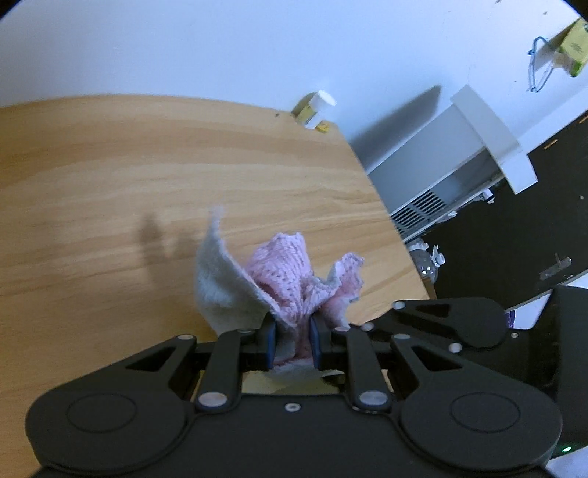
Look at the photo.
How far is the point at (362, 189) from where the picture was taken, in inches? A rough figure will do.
19 in.
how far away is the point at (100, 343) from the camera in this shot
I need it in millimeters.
164 mm.
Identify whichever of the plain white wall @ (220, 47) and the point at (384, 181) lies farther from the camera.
The point at (384, 181).
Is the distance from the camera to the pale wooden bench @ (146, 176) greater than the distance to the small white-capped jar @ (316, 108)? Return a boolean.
False
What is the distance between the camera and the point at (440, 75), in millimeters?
470 mm.
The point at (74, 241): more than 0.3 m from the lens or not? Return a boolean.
False
